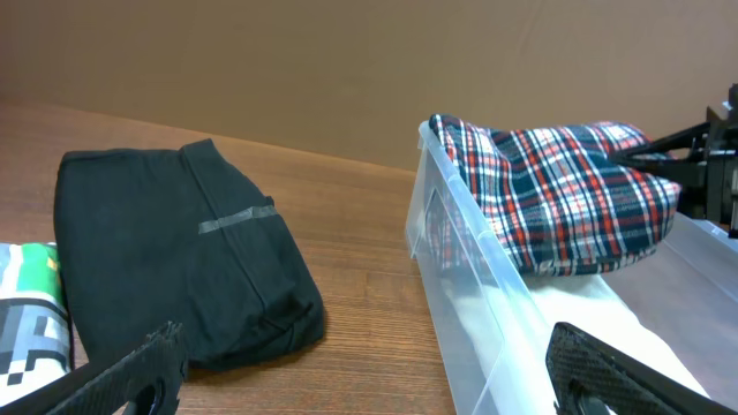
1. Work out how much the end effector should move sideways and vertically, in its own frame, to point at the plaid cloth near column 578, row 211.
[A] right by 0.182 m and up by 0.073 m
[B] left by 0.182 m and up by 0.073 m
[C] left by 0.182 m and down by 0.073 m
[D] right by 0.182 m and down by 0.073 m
[D]
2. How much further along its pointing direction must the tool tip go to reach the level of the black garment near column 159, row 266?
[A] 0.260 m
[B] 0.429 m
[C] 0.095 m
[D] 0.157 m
[D]
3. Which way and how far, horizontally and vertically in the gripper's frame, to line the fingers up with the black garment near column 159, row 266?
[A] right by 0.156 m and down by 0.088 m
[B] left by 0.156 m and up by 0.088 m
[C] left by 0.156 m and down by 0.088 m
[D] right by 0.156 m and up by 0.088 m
[C]
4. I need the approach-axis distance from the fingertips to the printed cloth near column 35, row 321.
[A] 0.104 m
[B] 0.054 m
[A]
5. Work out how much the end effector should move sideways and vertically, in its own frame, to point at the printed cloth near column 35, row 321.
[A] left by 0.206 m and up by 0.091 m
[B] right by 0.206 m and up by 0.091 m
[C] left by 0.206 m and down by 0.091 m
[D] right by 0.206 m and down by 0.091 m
[C]
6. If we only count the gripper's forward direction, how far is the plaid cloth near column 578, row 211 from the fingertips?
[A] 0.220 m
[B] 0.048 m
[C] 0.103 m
[A]
